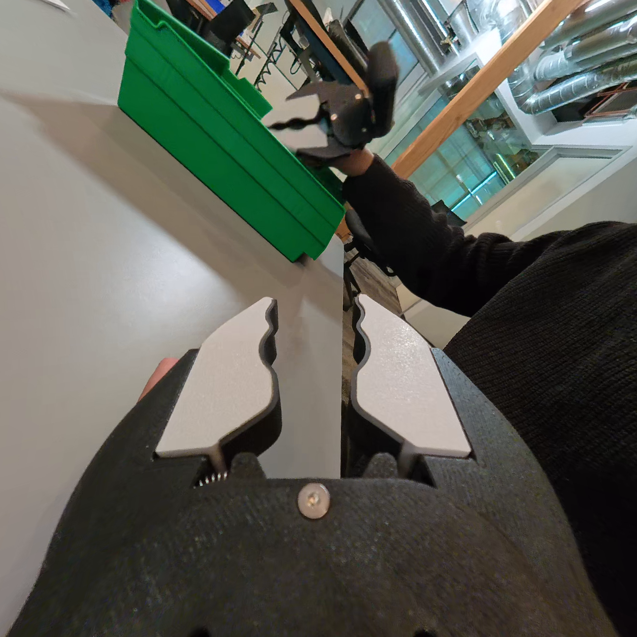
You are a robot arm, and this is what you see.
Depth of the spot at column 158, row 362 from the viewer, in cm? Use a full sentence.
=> Along the camera's viewing axis, the spot at column 158, row 362 is 15.9 cm out.
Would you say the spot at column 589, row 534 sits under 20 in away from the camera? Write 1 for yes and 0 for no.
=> 1
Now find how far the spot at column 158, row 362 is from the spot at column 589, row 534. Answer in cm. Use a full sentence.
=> Measured in 3D, the distance from the spot at column 589, row 534 to the spot at column 158, row 362 is 30.0 cm.
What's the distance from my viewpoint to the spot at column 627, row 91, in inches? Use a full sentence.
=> The camera is separated from the spot at column 627, row 91 by 102.6 in.
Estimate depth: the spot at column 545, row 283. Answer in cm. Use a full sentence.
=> The camera is separated from the spot at column 545, row 283 by 30.0 cm.
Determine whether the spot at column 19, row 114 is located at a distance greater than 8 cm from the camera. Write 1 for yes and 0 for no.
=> 1
